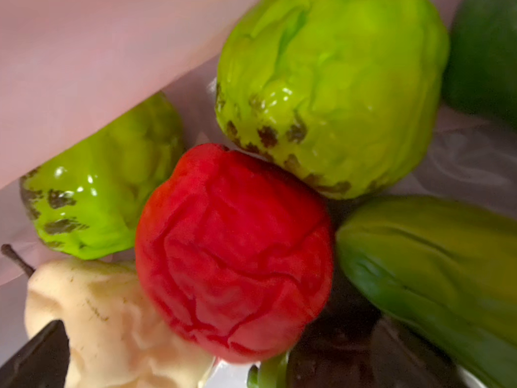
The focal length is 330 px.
Looking through the back of a transparency of this image, is the wrinkled red round fruit @ (230, 254) on the left or right of the beige pear @ (118, 351)? left
To avoid crossing, the arm entering from the image's left edge should take which object, the wrinkled red round fruit @ (230, 254) or the beige pear @ (118, 351)? the beige pear
